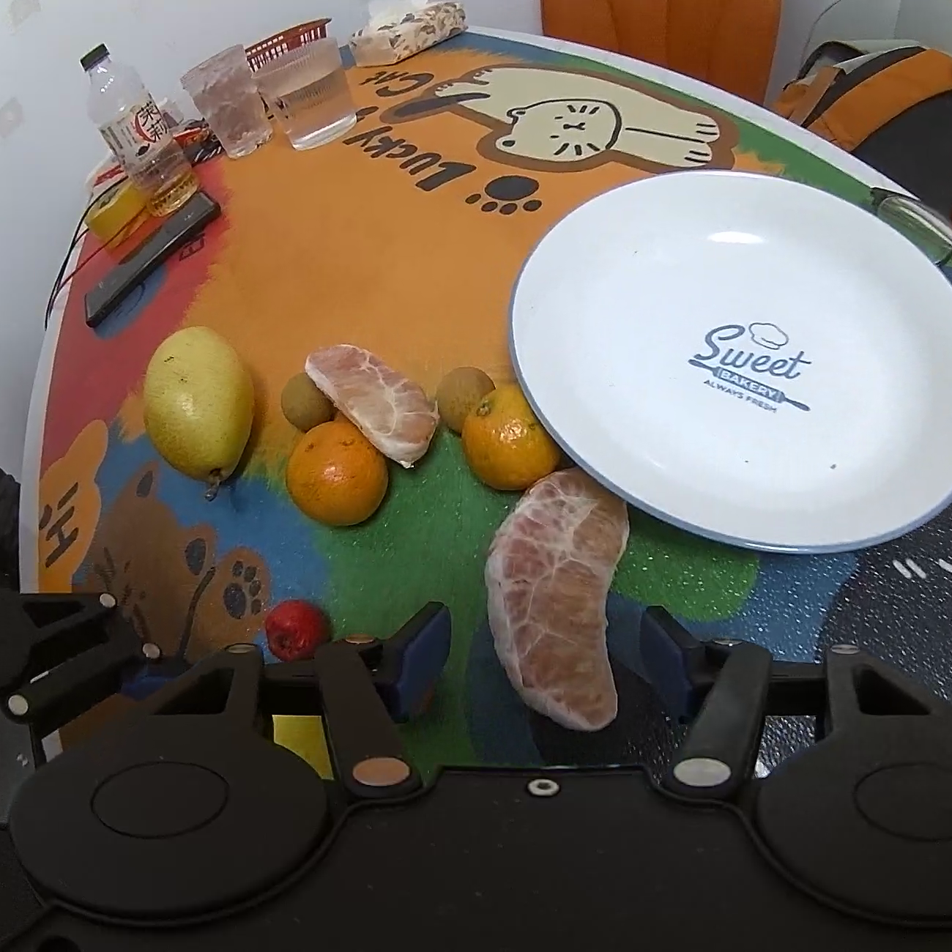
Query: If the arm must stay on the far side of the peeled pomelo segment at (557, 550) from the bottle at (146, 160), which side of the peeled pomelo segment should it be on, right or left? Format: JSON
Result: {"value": "right"}
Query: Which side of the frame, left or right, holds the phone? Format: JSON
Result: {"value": "left"}
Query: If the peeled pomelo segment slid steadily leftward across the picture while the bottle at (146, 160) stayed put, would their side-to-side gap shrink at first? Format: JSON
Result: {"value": "yes"}
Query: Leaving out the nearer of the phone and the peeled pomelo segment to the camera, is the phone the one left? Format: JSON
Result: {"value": "yes"}
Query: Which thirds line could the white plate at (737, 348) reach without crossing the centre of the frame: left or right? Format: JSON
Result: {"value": "right"}
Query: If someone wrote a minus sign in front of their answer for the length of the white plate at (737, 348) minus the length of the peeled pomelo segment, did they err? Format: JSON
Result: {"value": "yes"}
